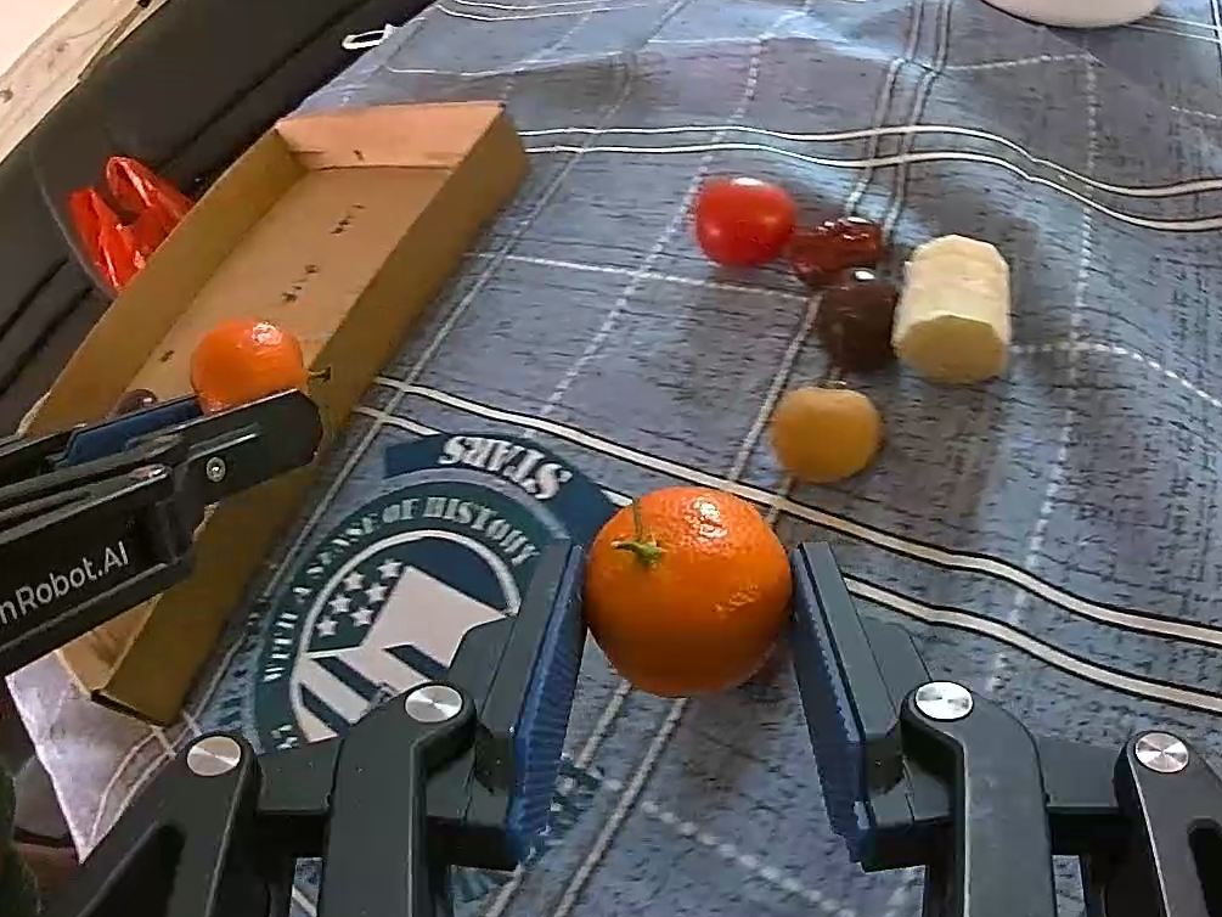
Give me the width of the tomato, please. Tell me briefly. The width of the tomato is 0.033 m.
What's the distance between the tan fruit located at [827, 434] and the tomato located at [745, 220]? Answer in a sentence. The distance separating the tan fruit located at [827, 434] and the tomato located at [745, 220] is roughly 0.087 m.
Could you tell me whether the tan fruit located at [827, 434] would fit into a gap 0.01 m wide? no
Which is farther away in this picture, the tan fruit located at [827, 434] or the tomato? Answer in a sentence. Between the tan fruit located at [827, 434] and the tomato, the one lying at greater depth is the tomato.
